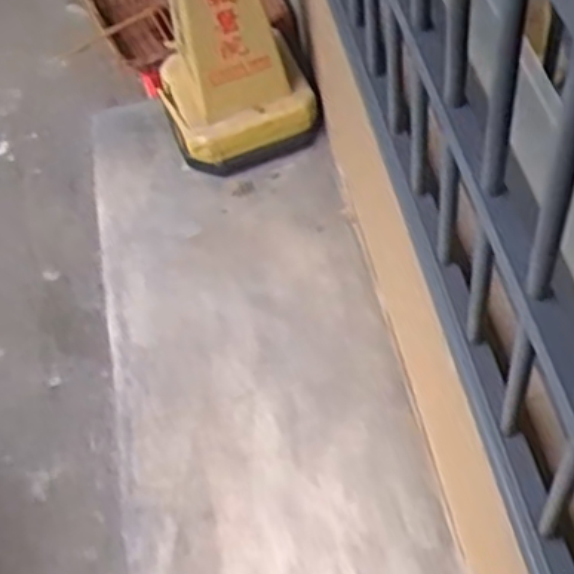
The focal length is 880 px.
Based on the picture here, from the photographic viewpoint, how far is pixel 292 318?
177.4cm

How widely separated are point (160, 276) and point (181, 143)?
283mm

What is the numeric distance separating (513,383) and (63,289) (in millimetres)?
1350

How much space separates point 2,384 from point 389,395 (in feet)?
2.675

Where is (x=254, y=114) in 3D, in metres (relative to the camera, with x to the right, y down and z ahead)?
(-0.067, -0.349, 1.780)

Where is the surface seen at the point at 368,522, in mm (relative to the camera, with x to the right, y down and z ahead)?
(134, 378, 1468)

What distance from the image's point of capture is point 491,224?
77.6 centimetres

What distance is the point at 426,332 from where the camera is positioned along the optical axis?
1.607 m

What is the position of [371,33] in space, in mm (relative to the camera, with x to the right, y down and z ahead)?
(113, -343, 1160)

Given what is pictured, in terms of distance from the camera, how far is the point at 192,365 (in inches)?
65.76

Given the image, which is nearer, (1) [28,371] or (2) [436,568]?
(2) [436,568]

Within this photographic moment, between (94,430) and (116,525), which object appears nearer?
(116,525)

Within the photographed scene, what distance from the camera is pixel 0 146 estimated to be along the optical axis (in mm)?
2276

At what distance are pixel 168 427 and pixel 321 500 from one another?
0.307 m

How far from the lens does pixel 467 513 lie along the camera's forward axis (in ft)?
4.864

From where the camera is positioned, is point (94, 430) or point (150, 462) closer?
point (150, 462)

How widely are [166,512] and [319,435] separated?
0.923ft

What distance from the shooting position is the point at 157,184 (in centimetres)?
190.0

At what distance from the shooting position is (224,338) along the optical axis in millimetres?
1699

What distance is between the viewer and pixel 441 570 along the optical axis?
1.464 meters

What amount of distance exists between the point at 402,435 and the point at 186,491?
37.5 centimetres
